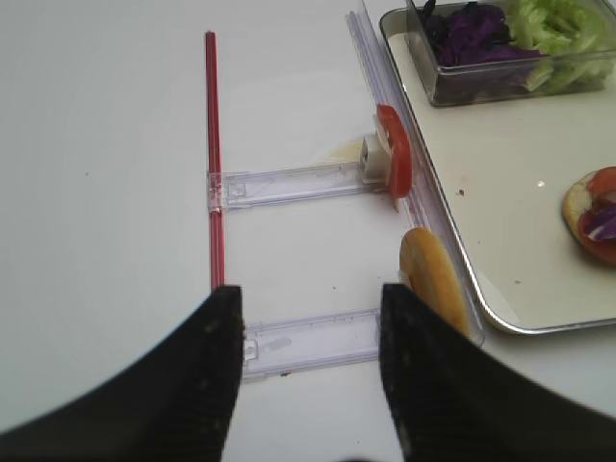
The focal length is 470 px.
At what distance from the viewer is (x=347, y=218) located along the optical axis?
39.1cm

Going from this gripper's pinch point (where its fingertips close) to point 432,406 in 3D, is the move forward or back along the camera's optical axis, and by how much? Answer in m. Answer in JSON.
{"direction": "back", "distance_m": 0.043}

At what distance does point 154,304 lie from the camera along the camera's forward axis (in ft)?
1.155

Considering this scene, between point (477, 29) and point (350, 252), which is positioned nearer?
point (350, 252)

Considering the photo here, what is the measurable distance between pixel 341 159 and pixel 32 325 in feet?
0.907

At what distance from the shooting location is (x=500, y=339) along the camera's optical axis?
33.1 centimetres

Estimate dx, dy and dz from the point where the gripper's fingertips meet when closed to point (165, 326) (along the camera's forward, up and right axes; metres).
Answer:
(0.221, -0.058, -0.105)

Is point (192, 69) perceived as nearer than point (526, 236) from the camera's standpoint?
No

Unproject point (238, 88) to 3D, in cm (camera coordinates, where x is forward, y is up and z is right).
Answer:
(48.2, 12.3, -7.2)

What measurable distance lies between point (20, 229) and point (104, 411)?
0.389 metres

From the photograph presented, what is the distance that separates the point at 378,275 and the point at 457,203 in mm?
96

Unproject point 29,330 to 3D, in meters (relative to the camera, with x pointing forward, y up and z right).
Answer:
(0.344, -0.088, -0.202)

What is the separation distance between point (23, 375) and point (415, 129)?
0.361 metres

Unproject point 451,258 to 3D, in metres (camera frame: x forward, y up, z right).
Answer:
(0.365, -0.039, 0.110)

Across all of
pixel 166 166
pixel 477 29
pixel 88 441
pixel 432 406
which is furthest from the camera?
pixel 477 29

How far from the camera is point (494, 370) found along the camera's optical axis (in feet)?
0.252

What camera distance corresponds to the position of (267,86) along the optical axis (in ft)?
1.581

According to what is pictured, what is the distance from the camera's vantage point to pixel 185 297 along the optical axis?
1.163 ft

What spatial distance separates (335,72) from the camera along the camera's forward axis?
1.613ft

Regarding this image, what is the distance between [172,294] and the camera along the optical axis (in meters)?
0.356

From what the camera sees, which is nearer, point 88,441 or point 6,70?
point 88,441

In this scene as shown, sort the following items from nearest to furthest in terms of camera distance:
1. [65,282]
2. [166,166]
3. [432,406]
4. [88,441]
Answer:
[88,441] → [432,406] → [65,282] → [166,166]

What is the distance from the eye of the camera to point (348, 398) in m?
0.311

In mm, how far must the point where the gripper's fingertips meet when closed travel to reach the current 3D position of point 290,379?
217

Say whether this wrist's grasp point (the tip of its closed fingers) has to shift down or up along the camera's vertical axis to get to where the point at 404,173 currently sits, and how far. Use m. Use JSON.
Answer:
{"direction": "up", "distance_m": 0.054}

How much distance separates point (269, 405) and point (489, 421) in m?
0.274

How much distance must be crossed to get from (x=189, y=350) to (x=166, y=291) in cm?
29.0
